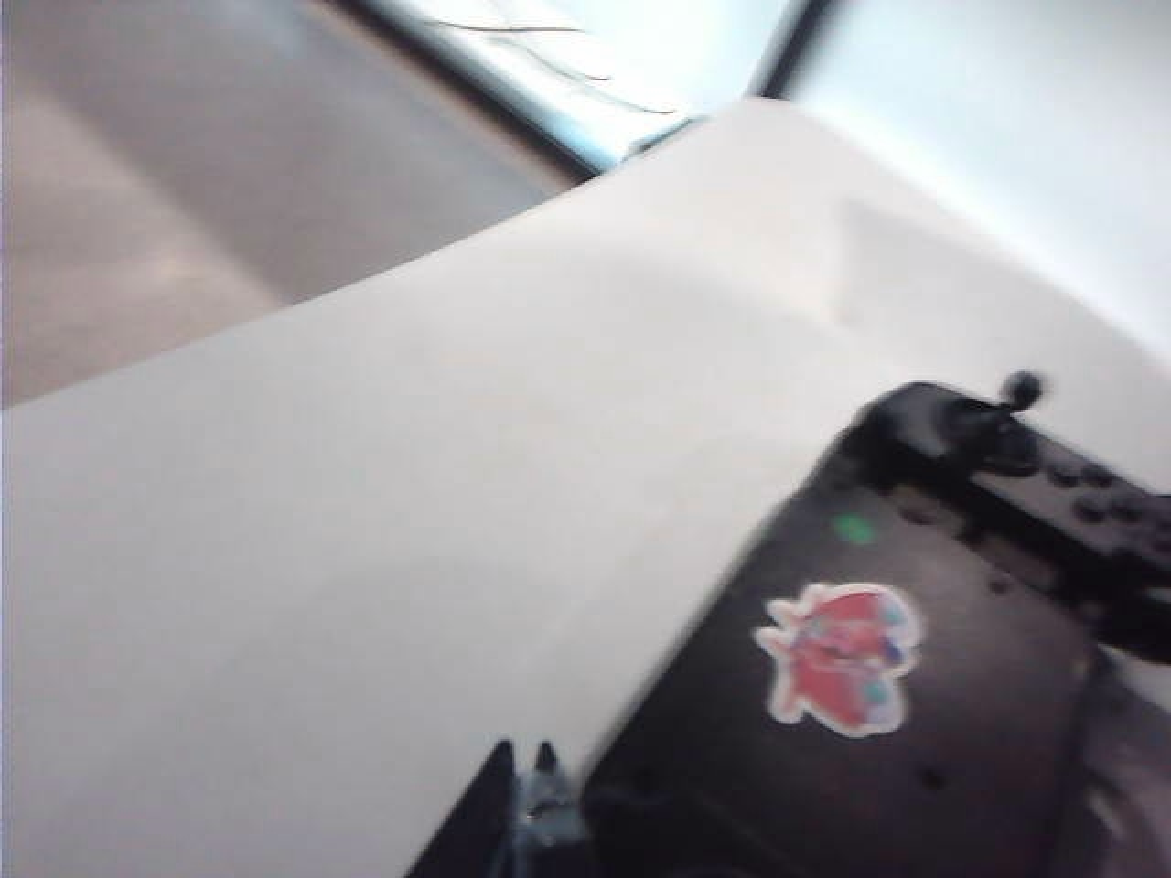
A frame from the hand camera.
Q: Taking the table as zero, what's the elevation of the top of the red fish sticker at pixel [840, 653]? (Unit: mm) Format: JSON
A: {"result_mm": 28}
